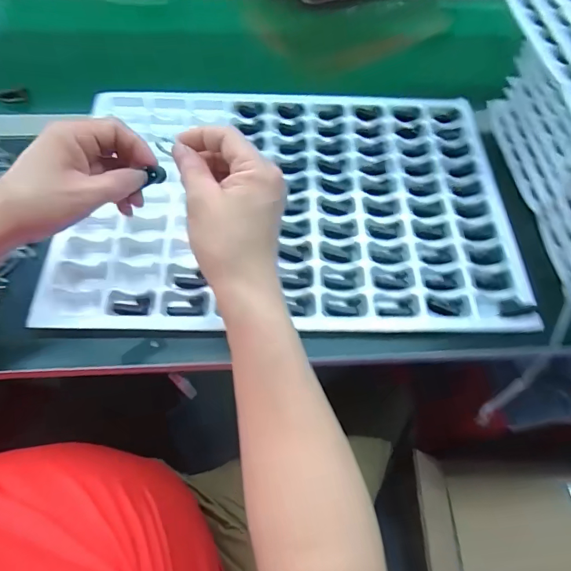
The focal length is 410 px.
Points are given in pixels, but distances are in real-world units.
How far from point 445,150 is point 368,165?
0.100m

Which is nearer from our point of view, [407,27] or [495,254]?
[495,254]

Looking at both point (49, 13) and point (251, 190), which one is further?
point (49, 13)

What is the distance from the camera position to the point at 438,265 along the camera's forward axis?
0.422m

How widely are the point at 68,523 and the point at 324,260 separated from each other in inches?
11.89

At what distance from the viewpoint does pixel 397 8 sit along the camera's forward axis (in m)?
0.701

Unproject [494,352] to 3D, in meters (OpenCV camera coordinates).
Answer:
(0.204, 0.065, 0.398)

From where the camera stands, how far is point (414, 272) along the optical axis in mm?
416

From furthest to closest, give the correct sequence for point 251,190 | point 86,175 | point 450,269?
point 450,269, point 86,175, point 251,190

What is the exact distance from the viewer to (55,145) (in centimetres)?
31.3

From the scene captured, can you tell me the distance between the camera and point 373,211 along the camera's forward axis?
1.491ft

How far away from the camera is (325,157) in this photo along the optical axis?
48.7cm

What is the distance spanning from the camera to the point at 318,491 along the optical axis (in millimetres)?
261

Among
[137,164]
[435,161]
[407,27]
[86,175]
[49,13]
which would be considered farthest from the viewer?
[407,27]

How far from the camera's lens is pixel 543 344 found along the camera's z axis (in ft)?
1.297

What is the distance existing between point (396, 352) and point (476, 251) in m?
0.145

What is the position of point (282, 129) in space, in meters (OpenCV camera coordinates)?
(-0.003, -0.198, 0.516)

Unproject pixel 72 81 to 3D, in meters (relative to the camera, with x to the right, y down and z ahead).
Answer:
(-0.357, -0.341, 0.680)

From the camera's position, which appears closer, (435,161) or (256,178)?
(256,178)

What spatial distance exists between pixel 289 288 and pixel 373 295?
84mm

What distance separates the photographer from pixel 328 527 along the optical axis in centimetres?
25.6

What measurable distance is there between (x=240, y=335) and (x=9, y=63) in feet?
2.181

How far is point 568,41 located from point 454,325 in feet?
0.861
